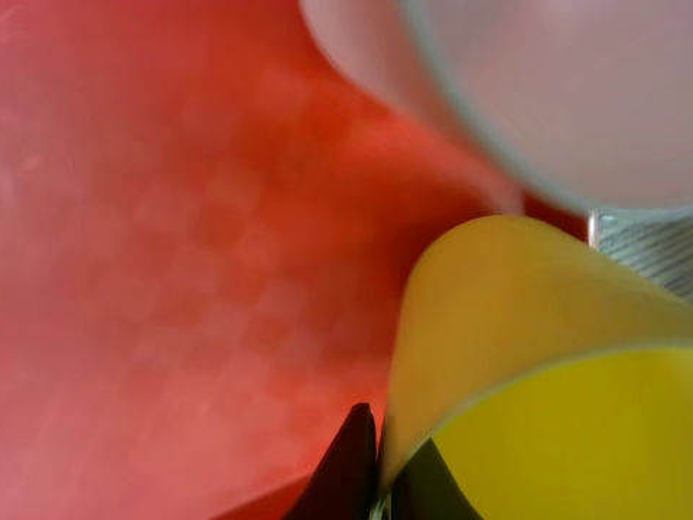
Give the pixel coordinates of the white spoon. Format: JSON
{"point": null}

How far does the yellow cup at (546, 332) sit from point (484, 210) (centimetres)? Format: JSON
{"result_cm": 8.5}

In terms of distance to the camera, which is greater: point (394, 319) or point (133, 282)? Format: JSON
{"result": "point (394, 319)"}

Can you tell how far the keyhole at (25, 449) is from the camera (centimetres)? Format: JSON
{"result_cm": null}

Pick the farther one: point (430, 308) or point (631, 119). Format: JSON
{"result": "point (430, 308)"}

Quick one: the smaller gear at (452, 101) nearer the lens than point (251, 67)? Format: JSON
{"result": null}

